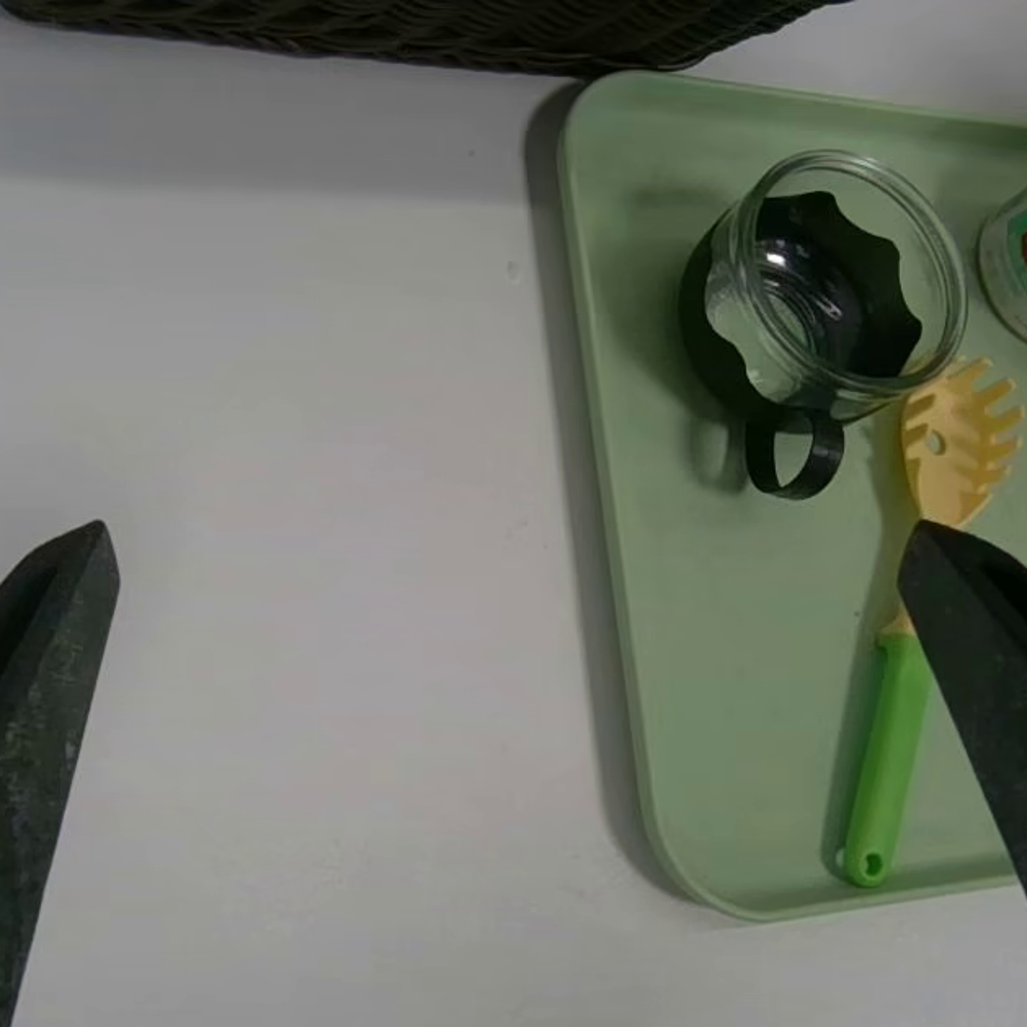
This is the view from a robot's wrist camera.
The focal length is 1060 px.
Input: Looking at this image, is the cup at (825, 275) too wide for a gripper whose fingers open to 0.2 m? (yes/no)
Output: no
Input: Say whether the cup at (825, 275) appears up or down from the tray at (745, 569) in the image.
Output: up
